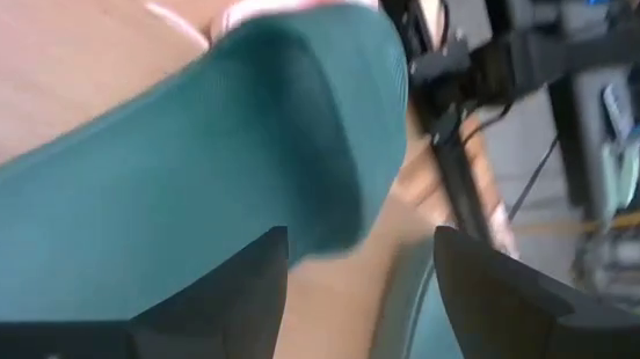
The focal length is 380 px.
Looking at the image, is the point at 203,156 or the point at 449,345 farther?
the point at 449,345

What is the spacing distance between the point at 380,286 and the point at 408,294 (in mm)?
21

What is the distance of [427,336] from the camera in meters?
0.220

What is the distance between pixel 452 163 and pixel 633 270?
3682mm

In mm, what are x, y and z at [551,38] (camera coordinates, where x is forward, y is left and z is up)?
(446, -282, 172)

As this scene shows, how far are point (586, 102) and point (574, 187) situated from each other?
0.175 m

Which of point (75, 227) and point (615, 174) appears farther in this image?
point (615, 174)

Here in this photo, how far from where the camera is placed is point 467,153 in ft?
2.003

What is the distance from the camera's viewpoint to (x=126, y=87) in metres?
0.152

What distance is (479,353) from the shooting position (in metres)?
0.082

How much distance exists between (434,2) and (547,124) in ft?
1.103

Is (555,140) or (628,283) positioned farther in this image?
(628,283)

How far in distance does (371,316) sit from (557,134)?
66.4cm

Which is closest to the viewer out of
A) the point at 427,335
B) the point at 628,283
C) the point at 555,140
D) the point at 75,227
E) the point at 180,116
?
the point at 75,227

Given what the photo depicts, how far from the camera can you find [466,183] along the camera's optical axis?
23.94 inches

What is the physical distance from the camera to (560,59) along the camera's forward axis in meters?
0.447

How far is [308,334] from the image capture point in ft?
0.670

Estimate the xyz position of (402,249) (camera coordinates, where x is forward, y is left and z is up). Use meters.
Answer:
(0.266, -0.059, -0.050)

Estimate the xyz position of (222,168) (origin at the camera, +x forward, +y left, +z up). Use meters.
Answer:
(0.167, 0.043, 0.005)

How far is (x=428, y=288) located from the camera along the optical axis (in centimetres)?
22.5

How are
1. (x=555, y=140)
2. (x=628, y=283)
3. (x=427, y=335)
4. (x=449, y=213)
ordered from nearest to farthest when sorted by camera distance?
(x=427, y=335)
(x=449, y=213)
(x=555, y=140)
(x=628, y=283)

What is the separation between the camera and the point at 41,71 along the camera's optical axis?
134mm

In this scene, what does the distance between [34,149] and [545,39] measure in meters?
0.512
